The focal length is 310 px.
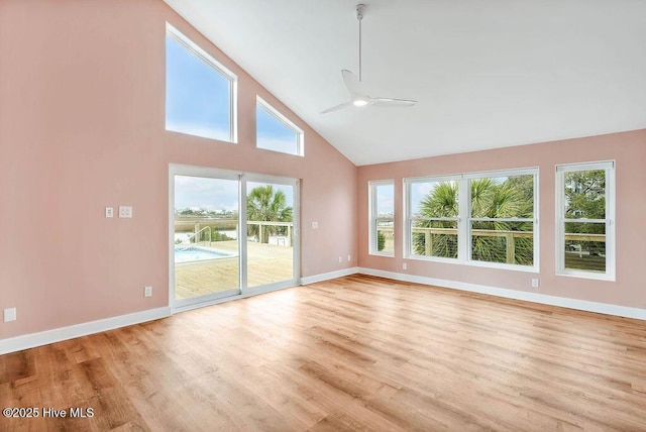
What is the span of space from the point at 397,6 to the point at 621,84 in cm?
265

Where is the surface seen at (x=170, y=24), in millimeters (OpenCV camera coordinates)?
(-2081, -2603, 4156)

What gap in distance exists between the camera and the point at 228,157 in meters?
4.75

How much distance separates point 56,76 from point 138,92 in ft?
2.59

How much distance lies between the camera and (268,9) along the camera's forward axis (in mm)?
3652

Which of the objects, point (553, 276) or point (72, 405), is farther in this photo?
point (553, 276)

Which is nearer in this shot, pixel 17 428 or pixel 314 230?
pixel 17 428

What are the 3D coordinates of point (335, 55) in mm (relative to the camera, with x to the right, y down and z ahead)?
(168, -2139, 4059)

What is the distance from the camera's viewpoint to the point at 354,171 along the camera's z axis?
7.00 metres

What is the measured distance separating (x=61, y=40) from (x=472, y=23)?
14.2 feet

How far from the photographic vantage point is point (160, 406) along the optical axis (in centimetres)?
216

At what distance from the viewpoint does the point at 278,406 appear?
7.09ft

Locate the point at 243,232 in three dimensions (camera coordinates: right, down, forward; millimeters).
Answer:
(-1290, 271, 4973)

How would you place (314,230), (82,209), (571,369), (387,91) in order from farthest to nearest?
(314,230) → (387,91) → (82,209) → (571,369)

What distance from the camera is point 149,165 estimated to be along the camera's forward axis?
12.9 feet

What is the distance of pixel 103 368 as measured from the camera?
2678 mm

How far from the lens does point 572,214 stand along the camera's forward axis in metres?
4.52

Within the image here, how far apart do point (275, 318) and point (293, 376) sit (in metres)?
1.47

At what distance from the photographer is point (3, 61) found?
2.95 metres

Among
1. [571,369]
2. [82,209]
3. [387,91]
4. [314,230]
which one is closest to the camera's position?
[571,369]

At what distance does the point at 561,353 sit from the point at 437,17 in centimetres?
356

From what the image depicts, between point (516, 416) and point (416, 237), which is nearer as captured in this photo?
point (516, 416)

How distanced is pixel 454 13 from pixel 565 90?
5.76 feet
